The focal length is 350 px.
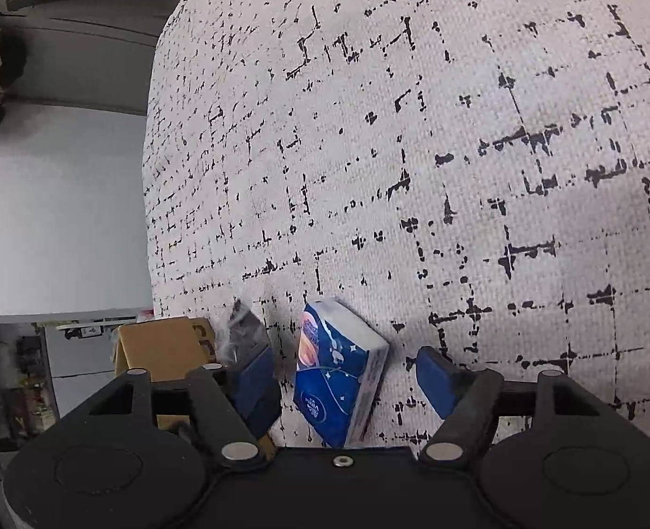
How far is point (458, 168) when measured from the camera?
5.17 inches

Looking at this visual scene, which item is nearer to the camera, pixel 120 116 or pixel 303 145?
pixel 303 145

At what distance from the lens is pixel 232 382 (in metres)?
0.104

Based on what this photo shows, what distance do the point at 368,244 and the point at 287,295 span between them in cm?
8.7

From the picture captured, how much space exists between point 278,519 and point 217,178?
300 mm

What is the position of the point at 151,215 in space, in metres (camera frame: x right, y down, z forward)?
(-0.254, -0.071, 0.461)

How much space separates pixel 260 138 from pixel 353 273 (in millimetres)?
134

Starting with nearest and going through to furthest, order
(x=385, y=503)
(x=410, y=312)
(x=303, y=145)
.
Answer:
(x=385, y=503)
(x=410, y=312)
(x=303, y=145)

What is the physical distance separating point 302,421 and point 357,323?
0.368ft

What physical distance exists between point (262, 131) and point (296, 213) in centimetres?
7.6

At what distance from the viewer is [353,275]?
0.185m

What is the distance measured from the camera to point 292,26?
217 mm

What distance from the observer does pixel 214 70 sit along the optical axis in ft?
1.042

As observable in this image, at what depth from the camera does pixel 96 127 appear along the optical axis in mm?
1236

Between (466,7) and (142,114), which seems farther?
(142,114)

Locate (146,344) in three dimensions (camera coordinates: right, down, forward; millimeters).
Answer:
(-160, 70, 277)

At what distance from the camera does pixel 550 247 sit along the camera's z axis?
107 mm

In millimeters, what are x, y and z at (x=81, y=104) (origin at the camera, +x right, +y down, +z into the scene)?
(-1116, -723, 1175)

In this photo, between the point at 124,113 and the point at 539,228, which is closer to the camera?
the point at 539,228

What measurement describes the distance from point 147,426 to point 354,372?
0.114m

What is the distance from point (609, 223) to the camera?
0.295 ft

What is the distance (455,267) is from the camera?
0.448ft

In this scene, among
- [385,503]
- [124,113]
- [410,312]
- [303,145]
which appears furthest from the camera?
[124,113]
